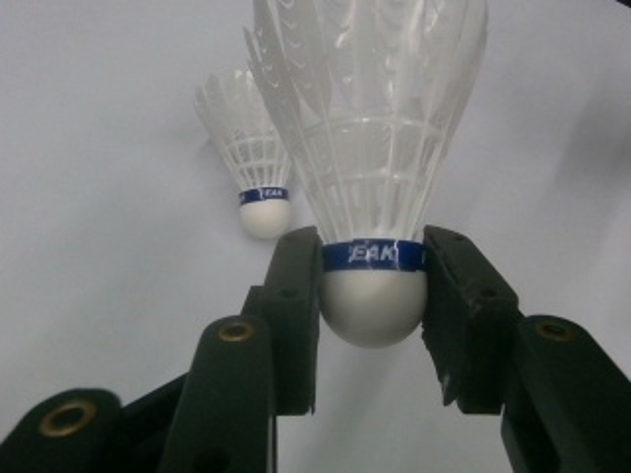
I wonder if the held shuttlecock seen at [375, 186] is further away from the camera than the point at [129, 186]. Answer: no
